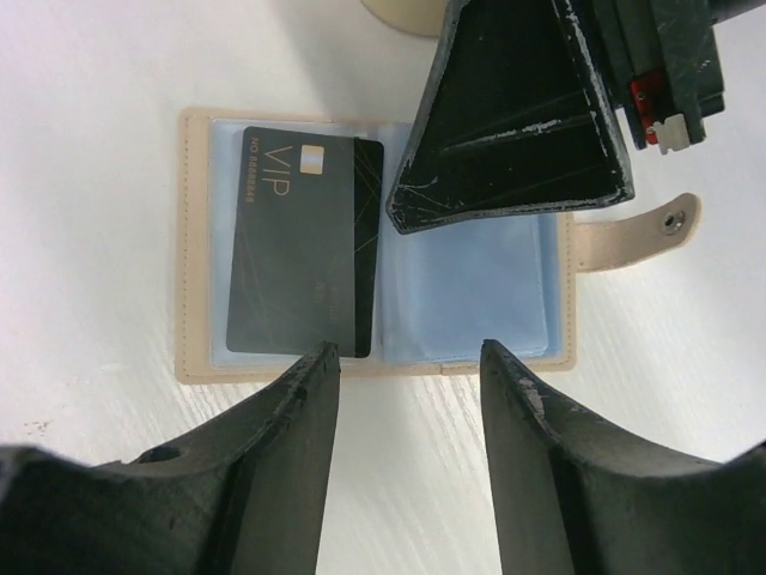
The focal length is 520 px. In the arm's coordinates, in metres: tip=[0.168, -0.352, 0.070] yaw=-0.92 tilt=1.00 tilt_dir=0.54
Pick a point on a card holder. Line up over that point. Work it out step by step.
Card holder: at (475, 288)
Going straight down, the gripper lands at: (386, 352)
Offset right in the image ≈ 0.036 m
Offset up in the image ≈ 0.026 m
Image right, in the arm's axes = (cos(yaw), sin(yaw)) = (cos(-0.92), sin(-0.92)) = (0.606, -0.796)
Image up, in the arm's axes = (-sin(yaw), cos(yaw)) = (0.796, 0.606)
Move = offset right * image right + offset up * image up = 0.036 * (0.606, -0.796) + 0.026 * (0.796, 0.606) = (0.043, -0.013) m
New position = tip + move = (0.168, -0.352) + (0.043, -0.013) = (0.211, -0.365) m
Distance to move = sqrt(0.043^2 + (-0.013)^2) = 0.045 m
Lined up before the move (within 0.02 m)? 0.045 >= 0.02, so no
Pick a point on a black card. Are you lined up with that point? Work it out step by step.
Black card: at (299, 250)
Going straight down, the gripper lands at: (386, 352)
Offset right in the image ≈ -0.033 m
Offset up in the image ≈ 0.039 m
Image right, in the arm's axes = (cos(yaw), sin(yaw)) = (cos(-0.92), sin(-0.92)) = (0.606, -0.796)
Image up, in the arm's axes = (-sin(yaw), cos(yaw)) = (0.796, 0.606)
Move = offset right * image right + offset up * image up = -0.033 * (0.606, -0.796) + 0.039 * (0.796, 0.606) = (0.011, 0.050) m
New position = tip + move = (0.168, -0.352) + (0.011, 0.050) = (0.179, -0.302) m
Distance to move = sqrt(0.011^2 + 0.050^2) = 0.051 m
Lined up (within 0.02 m)? 0.051 >= 0.02, so no
